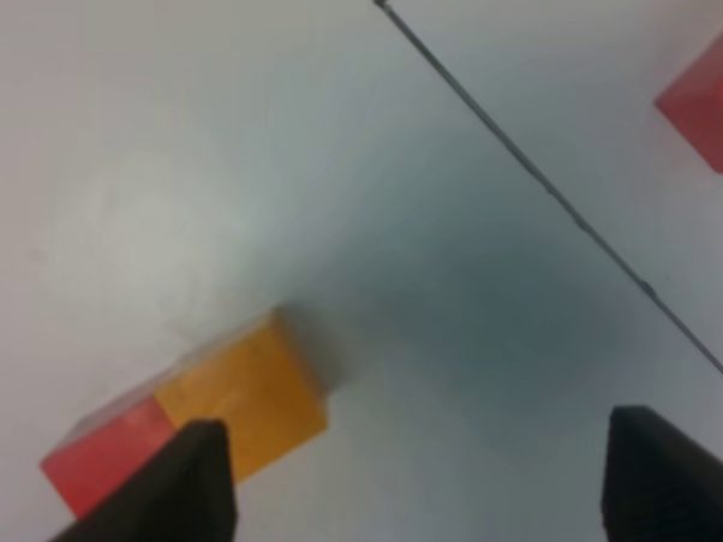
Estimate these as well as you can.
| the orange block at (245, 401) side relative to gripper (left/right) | left |
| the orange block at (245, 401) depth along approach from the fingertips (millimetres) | 98 |
